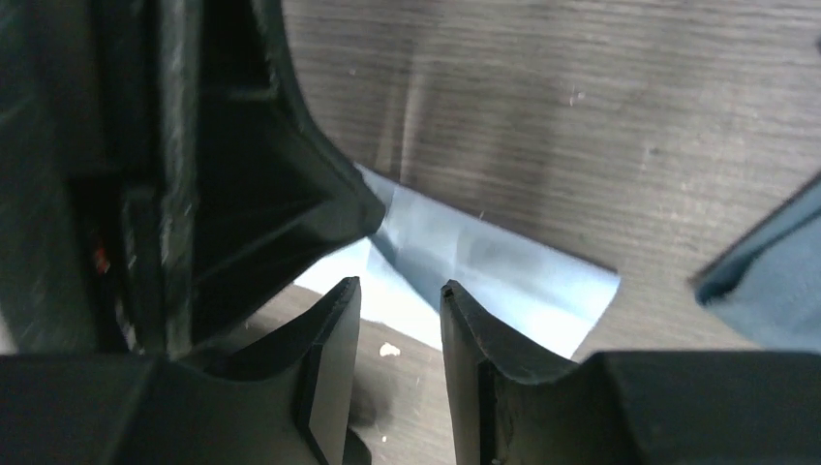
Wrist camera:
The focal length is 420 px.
Query: need to line the fingers up with the dark blue-grey garment @ (759, 290), which way, left or right? Answer in a sentence.
Result: Horizontally, the dark blue-grey garment @ (759, 290) is offset from the gripper to the right.
